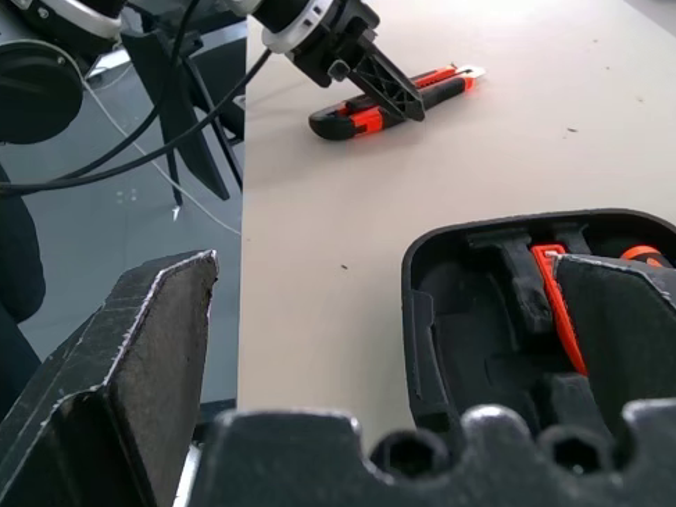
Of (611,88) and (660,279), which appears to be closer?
(660,279)

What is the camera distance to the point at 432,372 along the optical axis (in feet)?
0.716

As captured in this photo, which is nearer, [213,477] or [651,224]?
[213,477]

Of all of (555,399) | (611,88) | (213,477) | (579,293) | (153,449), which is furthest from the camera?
(611,88)

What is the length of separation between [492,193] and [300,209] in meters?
0.121

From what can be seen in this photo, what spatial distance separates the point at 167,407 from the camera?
74mm

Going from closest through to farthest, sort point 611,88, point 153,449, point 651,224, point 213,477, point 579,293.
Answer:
point 213,477 < point 153,449 < point 579,293 < point 651,224 < point 611,88

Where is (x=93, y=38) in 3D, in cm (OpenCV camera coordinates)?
(-14.0, -12.4, 31.9)

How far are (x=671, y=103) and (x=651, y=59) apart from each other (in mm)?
80

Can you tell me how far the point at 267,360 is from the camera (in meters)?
0.266

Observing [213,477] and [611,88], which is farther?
[611,88]

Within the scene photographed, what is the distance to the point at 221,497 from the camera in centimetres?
4.6

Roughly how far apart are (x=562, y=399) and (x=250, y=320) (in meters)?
0.154

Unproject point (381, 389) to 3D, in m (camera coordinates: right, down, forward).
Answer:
(0.020, 0.061, 0.248)

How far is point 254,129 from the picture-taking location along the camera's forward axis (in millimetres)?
430

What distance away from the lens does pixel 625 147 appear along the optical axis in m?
0.369

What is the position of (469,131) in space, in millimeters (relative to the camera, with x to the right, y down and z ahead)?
(97, -90, 401)

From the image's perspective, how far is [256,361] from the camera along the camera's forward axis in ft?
0.874

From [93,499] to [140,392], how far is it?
1.2 cm

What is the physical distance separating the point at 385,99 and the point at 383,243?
0.421 ft

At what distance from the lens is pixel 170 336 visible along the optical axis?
0.076m

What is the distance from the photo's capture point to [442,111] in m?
0.426

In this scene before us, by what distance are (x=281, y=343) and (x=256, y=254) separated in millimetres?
69
